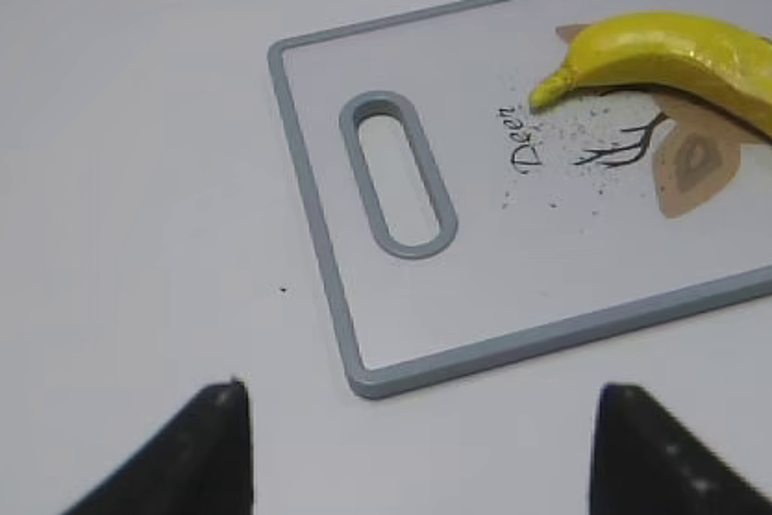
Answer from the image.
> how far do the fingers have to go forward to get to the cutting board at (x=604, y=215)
Approximately 29.1 cm
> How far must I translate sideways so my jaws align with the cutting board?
Right 8.8 cm
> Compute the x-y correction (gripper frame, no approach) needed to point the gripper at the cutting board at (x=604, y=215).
Right 8.8 cm; down 7.6 cm
